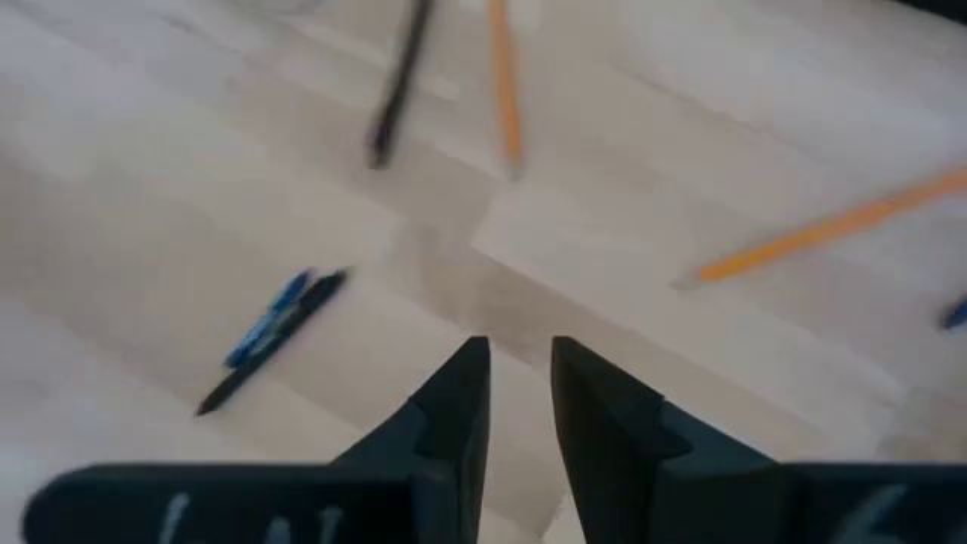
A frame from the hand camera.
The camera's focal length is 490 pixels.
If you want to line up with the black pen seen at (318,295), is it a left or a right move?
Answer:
Left
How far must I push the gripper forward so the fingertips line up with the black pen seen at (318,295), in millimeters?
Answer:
210 mm
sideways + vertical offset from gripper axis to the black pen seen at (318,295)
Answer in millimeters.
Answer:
Left: 122 mm / down: 78 mm
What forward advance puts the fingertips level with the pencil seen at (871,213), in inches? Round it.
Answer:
7 in
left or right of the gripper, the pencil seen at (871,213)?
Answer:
Right
